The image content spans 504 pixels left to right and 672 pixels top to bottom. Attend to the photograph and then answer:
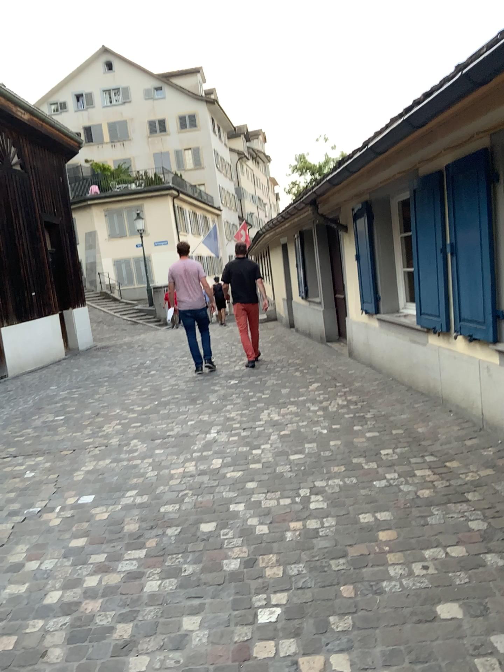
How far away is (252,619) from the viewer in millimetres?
2240

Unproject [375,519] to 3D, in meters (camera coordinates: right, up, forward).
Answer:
(0.63, -0.96, 2.89)

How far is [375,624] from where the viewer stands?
83.5 inches

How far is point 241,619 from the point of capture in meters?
2.25

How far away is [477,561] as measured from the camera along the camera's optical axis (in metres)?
2.44

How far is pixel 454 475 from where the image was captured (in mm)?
3299

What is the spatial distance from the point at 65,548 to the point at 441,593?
1.90 meters

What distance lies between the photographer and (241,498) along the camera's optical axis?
3346 millimetres

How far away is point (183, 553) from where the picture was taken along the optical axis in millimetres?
2787

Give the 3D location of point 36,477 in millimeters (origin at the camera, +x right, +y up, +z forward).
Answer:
(-1584, -1053, 4105)

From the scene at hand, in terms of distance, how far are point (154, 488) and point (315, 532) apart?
1.26 metres

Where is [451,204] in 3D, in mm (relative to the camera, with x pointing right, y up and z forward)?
(1441, 939, 4070)

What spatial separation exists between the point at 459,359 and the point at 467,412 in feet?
1.36

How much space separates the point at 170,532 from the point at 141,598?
1.86ft

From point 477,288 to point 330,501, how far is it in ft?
5.95

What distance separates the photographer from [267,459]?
3938 mm

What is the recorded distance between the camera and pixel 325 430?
443cm

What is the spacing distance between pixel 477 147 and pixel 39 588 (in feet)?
11.5
